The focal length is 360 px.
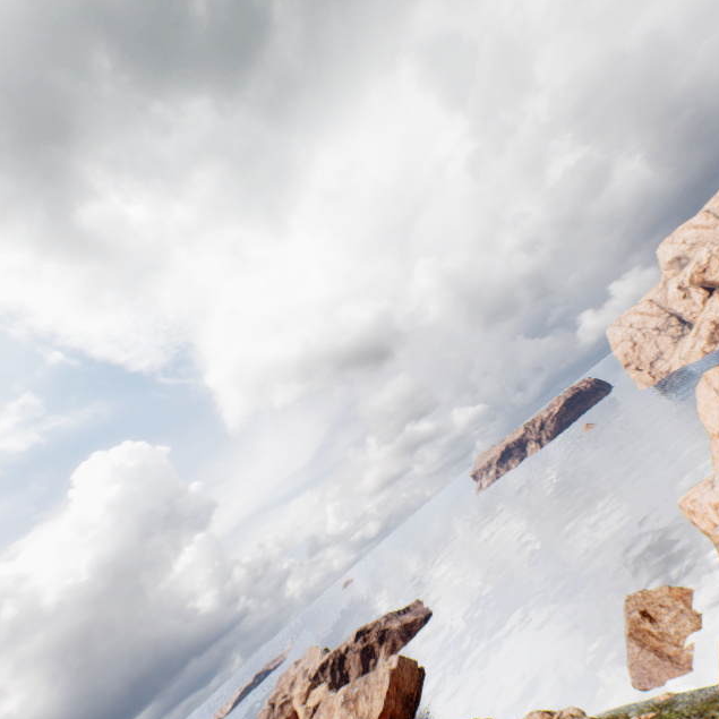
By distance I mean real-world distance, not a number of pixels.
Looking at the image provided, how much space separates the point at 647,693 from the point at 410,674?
44.5m

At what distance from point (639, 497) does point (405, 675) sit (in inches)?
2255

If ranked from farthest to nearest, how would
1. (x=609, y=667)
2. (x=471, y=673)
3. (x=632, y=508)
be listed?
1. (x=632, y=508)
2. (x=471, y=673)
3. (x=609, y=667)

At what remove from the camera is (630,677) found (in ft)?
130

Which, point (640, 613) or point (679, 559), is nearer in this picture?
point (640, 613)

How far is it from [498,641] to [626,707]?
3198cm

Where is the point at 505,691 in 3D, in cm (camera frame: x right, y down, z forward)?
(2123, 4815, 5242)

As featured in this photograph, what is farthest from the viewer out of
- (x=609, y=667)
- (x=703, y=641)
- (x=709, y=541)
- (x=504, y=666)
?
(x=504, y=666)

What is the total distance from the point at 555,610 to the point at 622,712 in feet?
84.8

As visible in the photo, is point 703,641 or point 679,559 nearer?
point 703,641

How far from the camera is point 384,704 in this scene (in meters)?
60.7

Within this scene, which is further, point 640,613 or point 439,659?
point 439,659

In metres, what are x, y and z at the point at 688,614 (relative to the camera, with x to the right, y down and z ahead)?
(37.23, 28.78, 40.77)

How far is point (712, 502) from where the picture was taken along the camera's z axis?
58.7ft

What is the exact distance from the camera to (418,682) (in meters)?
68.4

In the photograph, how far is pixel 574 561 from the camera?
230ft

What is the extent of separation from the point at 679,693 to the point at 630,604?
43.6ft

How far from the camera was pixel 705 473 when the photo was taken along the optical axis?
63229mm

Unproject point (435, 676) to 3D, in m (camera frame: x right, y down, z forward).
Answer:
(14.85, 61.88, 70.54)

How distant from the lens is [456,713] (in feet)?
184

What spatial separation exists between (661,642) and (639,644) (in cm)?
226

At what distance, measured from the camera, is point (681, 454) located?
7612 centimetres

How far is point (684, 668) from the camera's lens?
118 ft
